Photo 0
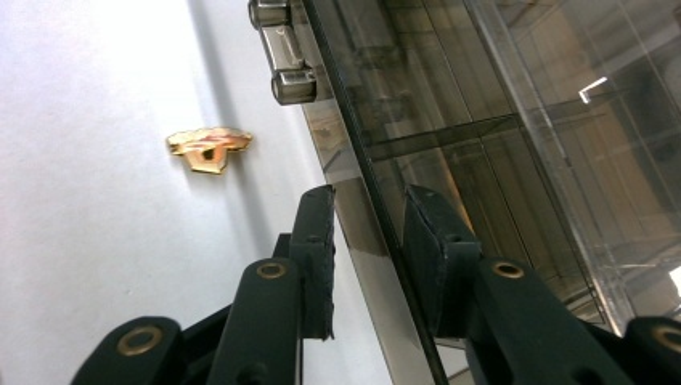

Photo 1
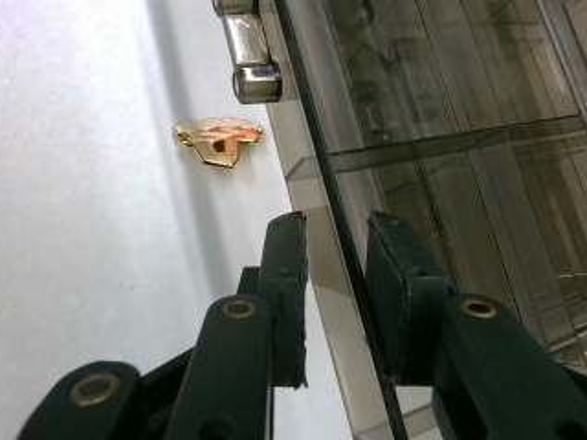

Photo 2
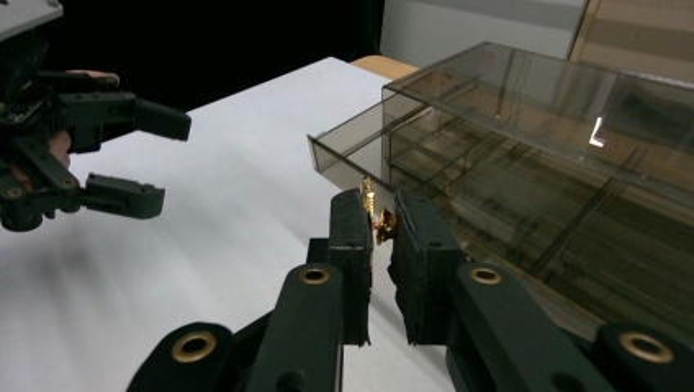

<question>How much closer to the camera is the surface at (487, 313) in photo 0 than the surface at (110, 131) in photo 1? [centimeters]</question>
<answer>10.5 centimetres</answer>
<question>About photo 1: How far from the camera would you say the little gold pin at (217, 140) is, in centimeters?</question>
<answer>17.3 centimetres</answer>
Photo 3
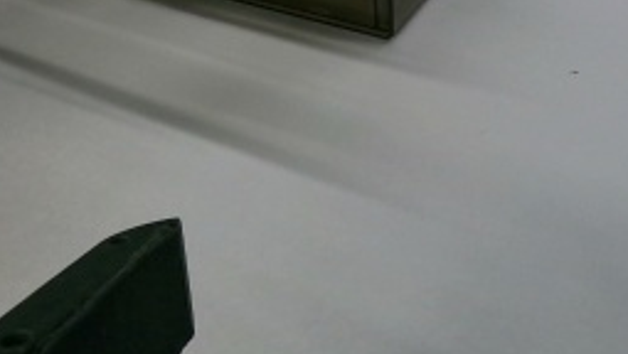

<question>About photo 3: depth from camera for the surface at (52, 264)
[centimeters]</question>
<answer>18.3 centimetres</answer>
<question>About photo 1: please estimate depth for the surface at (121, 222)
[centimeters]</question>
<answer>16.2 centimetres</answer>
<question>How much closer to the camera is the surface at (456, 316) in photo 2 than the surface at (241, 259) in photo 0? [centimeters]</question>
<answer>9.2 centimetres</answer>
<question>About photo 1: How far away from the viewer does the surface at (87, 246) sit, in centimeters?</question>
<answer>15.6 centimetres</answer>
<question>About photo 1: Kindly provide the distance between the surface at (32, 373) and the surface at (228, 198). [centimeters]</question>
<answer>9.7 centimetres</answer>
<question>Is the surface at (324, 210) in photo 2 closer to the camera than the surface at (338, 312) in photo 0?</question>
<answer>no</answer>
